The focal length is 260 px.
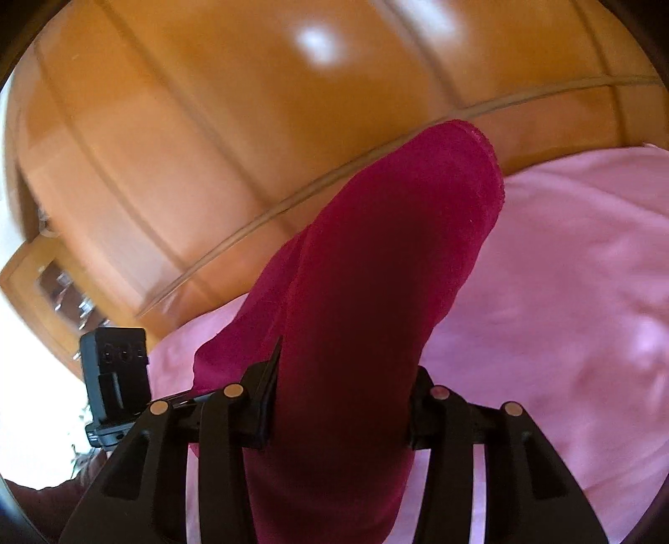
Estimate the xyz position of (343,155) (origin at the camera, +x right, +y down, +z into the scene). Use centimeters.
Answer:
(1.9, -20.6, 39.5)

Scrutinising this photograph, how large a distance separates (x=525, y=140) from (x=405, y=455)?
471mm

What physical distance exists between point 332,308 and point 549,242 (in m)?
0.26

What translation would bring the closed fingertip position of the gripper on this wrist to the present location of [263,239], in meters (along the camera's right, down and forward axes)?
(-0.149, -0.123, 0.406)

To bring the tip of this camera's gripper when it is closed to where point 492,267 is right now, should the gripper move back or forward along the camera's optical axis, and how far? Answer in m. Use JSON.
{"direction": "forward", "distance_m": 0.101}

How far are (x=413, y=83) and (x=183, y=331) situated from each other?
2.639 feet

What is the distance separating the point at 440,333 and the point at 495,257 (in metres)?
0.10

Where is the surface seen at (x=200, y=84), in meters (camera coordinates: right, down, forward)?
(-0.239, -0.353, 0.324)

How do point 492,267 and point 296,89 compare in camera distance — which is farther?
point 296,89

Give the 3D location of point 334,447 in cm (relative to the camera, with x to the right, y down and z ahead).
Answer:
(0.0, 5.2, 6.8)

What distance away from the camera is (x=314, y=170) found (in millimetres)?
421

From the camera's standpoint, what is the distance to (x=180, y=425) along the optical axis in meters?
0.07

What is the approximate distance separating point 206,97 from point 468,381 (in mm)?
556

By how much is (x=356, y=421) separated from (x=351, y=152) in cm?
40.7

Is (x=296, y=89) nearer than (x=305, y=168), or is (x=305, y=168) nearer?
(x=296, y=89)

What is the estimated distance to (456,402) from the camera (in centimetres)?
6.9

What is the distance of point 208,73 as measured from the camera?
30.8 centimetres

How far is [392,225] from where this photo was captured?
0.307 ft

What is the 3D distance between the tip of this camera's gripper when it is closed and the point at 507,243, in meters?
0.23

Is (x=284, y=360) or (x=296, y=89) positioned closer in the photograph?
(x=284, y=360)

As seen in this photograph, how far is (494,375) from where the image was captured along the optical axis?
159 millimetres

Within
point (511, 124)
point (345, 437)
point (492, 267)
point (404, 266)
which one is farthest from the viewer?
point (511, 124)

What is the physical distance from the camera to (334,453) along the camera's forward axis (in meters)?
0.07

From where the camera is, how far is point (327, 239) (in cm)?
10.0

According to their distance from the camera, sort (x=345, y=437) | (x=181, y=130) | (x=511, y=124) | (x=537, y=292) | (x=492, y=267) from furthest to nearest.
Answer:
(x=181, y=130) > (x=511, y=124) > (x=492, y=267) > (x=537, y=292) > (x=345, y=437)

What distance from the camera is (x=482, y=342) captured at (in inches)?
7.31

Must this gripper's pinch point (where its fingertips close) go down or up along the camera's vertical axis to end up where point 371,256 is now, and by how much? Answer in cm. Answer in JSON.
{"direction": "up", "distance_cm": 4.5}
